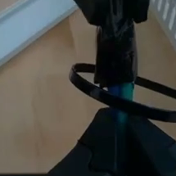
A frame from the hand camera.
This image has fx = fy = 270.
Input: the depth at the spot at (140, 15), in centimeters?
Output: around 9.7 centimeters
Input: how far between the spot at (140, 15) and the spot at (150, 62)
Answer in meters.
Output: around 0.159 meters
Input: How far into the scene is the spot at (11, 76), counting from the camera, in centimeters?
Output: around 23.7 centimeters
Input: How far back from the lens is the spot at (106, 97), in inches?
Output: around 3.8 inches
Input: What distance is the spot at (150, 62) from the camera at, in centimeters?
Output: around 25.1 centimeters
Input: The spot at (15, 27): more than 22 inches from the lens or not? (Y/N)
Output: N
